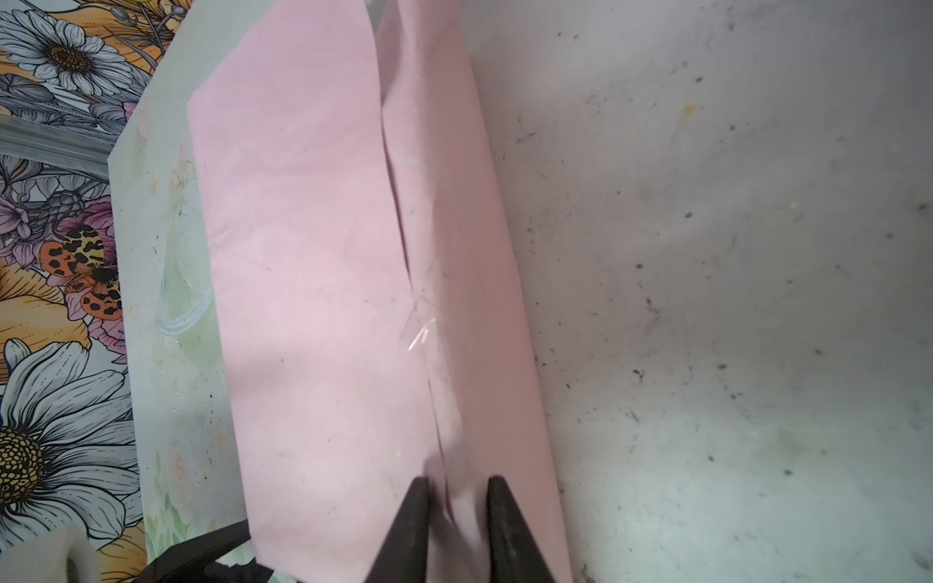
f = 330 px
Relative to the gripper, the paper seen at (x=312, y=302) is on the left.
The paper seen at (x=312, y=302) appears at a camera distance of 5 inches.
